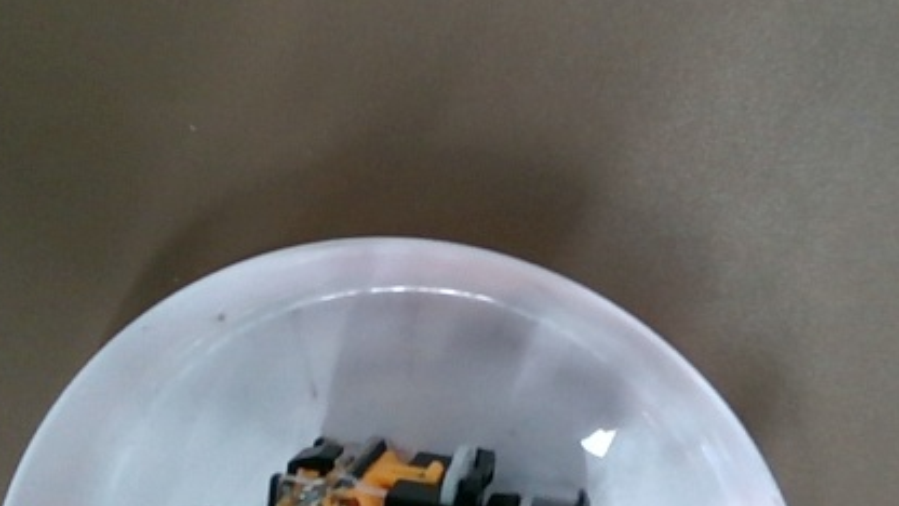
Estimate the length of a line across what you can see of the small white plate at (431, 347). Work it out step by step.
Actual size ≈ 17.1 cm
Edge pixels: (9, 493), (779, 493)
Size in the image = 779 - 9 = 770 px
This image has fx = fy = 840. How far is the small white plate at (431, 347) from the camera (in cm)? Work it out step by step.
Distance = focal length · actual size / size in the image = 840 · 17.1 / 770 = 18.7 cm
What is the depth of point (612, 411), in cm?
18.9
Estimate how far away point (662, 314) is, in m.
0.194
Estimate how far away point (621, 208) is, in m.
0.193
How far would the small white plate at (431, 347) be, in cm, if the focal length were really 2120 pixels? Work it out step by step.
Distance = focal length · actual size / size in the image = 2120 · 17.1 / 770 = 47.1 cm
